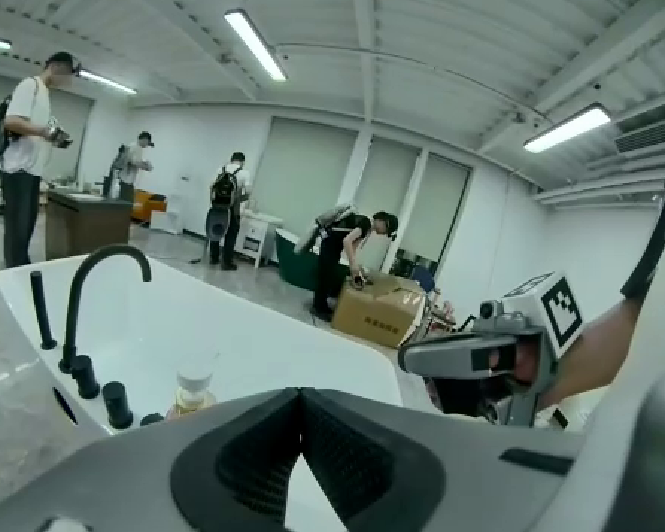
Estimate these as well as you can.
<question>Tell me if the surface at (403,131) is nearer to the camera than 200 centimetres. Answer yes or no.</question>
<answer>No</answer>
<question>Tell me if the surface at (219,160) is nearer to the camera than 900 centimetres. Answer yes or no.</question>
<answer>Yes</answer>
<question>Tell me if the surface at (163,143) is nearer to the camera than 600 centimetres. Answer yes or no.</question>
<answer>Yes</answer>
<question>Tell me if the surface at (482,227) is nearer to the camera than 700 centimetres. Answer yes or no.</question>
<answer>Yes</answer>
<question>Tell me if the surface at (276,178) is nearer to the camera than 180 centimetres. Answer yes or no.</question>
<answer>No</answer>
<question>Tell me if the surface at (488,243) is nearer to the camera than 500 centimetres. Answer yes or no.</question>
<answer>Yes</answer>
